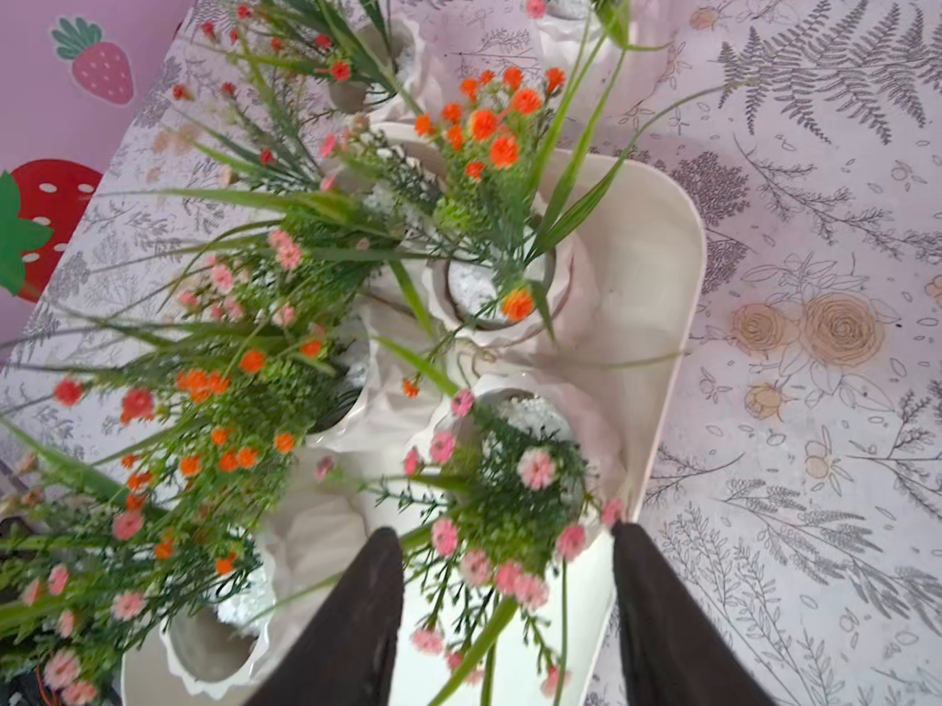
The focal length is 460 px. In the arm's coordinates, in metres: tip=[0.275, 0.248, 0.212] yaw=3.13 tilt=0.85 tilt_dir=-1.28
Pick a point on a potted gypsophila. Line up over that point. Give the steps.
Potted gypsophila: pixel (299, 40)
Going straight down, the gripper lands at: (563, 529)
Error right in the image ≈ -0.150 m
Error up in the image ≈ 0.238 m
Image right, in the arm's axes = (cos(yaw), sin(yaw)) = (cos(3.13), sin(3.13)) = (-1.000, 0.012)
Image up, in the arm's axes = (-sin(yaw), cos(yaw)) = (-0.012, -1.000)
Move = error right × image right + error up × image up = -0.150 × (-1.000, 0.012) + 0.238 × (-0.012, -1.000) = (0.147, -0.240) m
Target = tip + move = (0.275, 0.248) + (0.147, -0.240) = (0.422, 0.008) m
Length of the move = √(0.147² + (-0.240)²) = 0.281 m
Lined up to begin with (within 0.02 m)? 0.281 ≥ 0.02, so no
